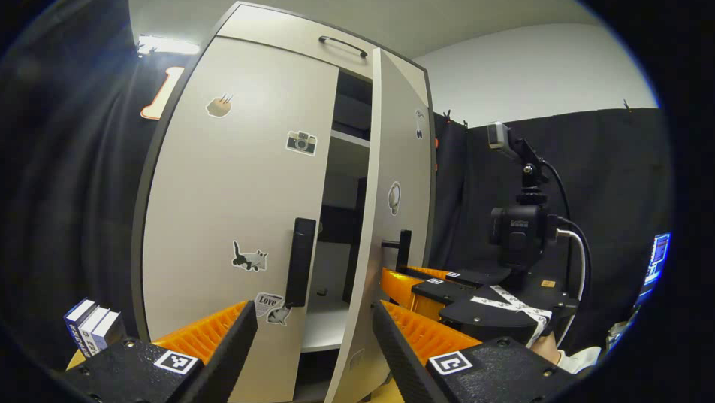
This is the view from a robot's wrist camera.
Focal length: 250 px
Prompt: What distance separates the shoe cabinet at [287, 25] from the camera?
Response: It's about 34.6 cm away.

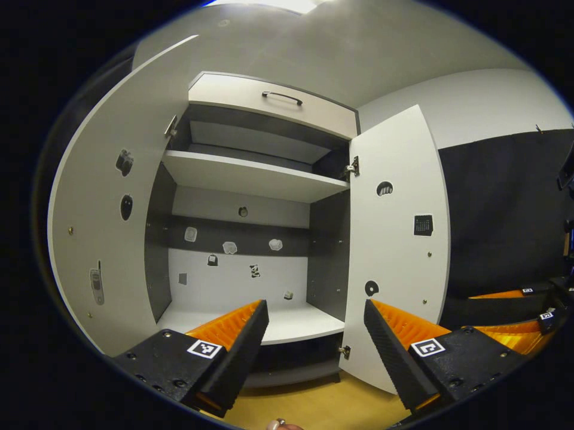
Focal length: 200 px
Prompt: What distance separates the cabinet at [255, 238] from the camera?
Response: It's about 68.5 cm away.

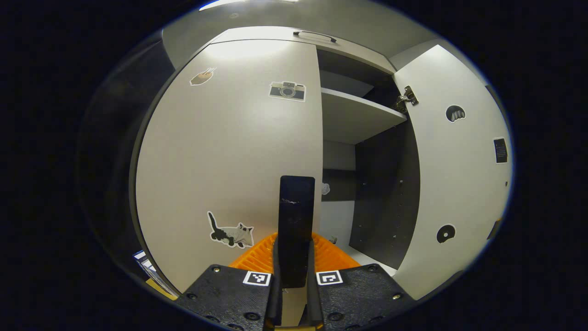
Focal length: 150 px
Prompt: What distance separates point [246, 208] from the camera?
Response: It's about 14.2 cm away.

